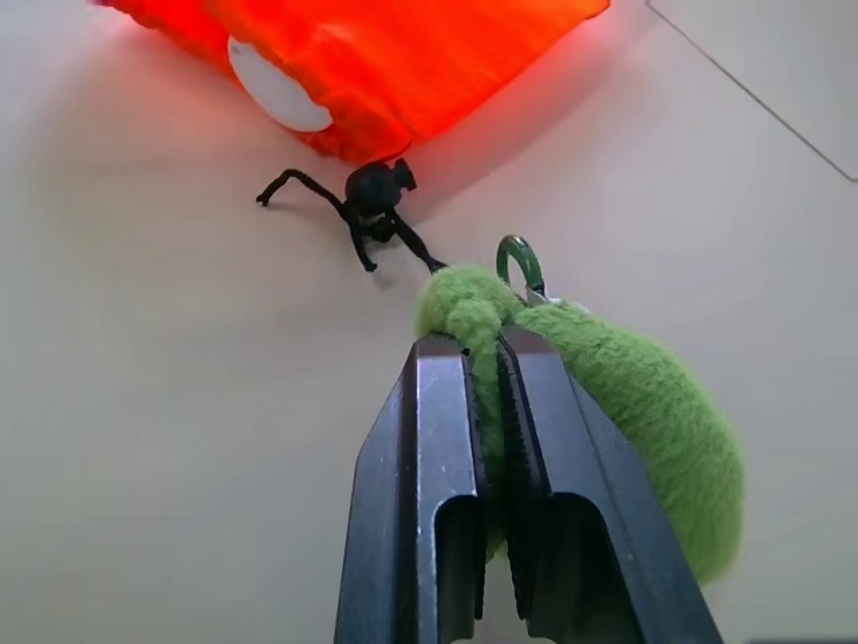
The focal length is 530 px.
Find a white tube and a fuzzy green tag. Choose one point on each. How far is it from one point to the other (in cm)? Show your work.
White tube: at (280, 89), depth: about 16.7 cm
Fuzzy green tag: at (630, 403), depth: about 8.9 cm
Gap in the image plane: about 11.9 cm
Depth gap = 16.7 - 8.9 = 7.8 cm
Straight-line distance = sqrt(gap in the image plane^2 + depth gap^2) = sqrt(11.9^2 + 7.8^2) = 14.2 cm
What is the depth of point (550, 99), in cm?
22.4
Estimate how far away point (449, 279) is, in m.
0.096
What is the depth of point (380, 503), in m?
0.061
